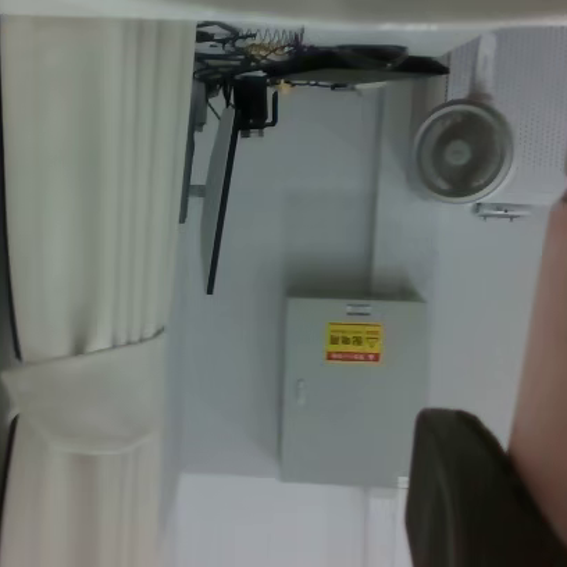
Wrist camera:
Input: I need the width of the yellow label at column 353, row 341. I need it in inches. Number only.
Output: 10.6
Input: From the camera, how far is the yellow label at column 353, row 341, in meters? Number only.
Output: 4.315
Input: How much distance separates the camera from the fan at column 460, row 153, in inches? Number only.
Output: 110.7
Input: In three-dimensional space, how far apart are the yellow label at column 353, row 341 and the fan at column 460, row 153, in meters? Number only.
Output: 1.704
